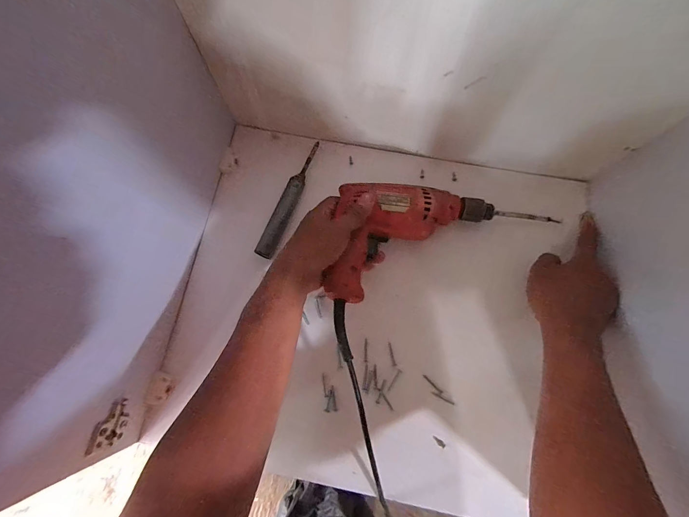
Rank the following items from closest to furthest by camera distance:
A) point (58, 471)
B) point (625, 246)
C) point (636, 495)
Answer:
point (636, 495) → point (58, 471) → point (625, 246)

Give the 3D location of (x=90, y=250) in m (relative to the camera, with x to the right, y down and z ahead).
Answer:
(-0.210, -0.007, 0.261)

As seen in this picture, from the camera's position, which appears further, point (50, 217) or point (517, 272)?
point (517, 272)

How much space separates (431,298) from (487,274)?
0.085 m

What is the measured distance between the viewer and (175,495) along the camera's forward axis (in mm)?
250

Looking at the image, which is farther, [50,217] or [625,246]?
[625,246]

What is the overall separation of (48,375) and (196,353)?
0.191m

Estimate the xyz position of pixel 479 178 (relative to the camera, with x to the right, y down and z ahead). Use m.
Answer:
(0.202, -0.120, 0.480)

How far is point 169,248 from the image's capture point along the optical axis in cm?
37.4

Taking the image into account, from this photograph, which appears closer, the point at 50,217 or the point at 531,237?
the point at 50,217

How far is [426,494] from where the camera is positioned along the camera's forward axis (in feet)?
1.257

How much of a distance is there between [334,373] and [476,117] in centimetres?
37.9

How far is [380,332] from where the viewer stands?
1.407 feet

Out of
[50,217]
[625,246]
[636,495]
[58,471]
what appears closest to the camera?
[50,217]

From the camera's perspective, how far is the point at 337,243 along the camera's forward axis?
14.67 inches

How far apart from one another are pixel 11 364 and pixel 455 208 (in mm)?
457

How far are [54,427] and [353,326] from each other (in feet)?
1.011

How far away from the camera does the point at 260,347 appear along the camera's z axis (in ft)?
1.000

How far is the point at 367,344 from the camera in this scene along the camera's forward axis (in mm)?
426

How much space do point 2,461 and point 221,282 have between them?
0.266 meters

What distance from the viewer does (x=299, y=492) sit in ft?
1.480

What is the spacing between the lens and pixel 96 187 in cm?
25.0

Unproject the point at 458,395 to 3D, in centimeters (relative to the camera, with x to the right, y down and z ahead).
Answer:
(14.7, 17.6, 41.5)
